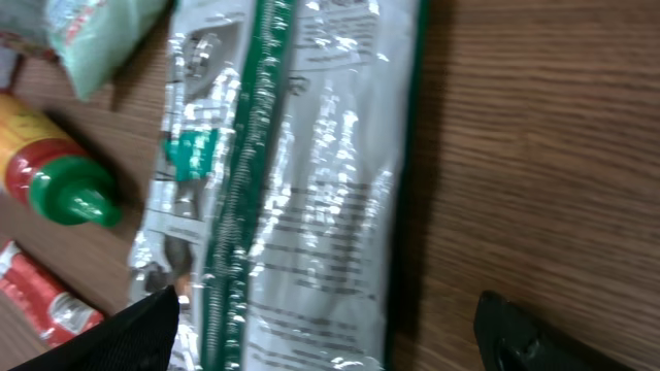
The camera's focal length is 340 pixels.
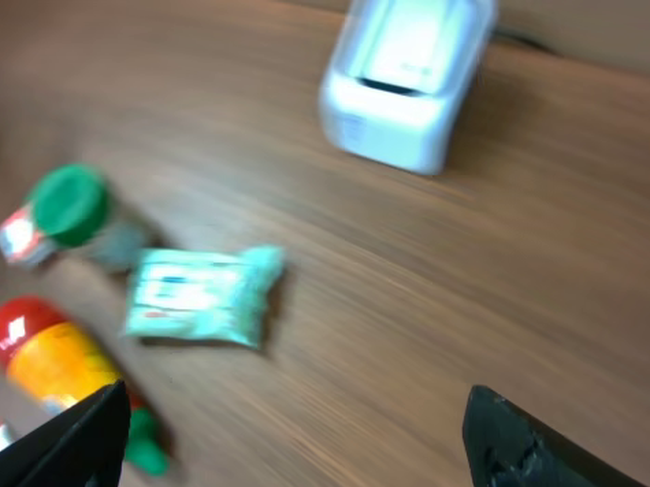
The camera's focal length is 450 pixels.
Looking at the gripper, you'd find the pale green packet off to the left in this shot.
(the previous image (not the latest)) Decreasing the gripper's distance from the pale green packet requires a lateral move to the left.
